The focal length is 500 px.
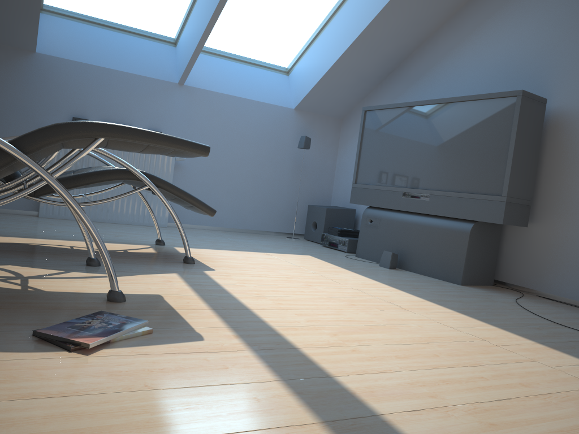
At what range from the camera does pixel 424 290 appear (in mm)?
3316

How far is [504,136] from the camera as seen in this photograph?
11.8ft

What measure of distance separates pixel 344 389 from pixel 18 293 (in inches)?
53.4

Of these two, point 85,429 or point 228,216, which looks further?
point 228,216

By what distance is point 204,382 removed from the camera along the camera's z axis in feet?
4.35

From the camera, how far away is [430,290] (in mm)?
3320

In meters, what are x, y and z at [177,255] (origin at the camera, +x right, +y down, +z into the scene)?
(-0.77, 0.26, 3.43)

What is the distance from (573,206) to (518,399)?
249 cm

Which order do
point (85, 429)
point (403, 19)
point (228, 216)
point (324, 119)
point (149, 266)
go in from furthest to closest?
1. point (324, 119)
2. point (228, 216)
3. point (403, 19)
4. point (149, 266)
5. point (85, 429)

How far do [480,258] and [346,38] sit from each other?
2579 mm

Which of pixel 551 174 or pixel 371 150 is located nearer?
pixel 551 174

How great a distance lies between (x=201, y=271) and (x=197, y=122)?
2.80 metres

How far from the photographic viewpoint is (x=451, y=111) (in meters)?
4.02

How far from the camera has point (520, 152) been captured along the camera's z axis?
3.56 meters

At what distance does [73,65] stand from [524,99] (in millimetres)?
3940

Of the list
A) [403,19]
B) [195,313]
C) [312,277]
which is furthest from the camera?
[403,19]

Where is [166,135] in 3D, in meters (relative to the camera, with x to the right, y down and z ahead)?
(-0.52, -0.34, 2.13)

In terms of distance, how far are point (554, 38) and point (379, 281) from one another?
227 centimetres

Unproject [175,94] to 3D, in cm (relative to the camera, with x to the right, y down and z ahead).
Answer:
(-119, -128, 522)

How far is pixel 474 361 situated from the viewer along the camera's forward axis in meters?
1.84

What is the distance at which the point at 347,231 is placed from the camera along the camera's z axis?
517 cm

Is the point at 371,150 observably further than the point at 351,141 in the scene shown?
No

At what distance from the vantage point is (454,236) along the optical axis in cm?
384
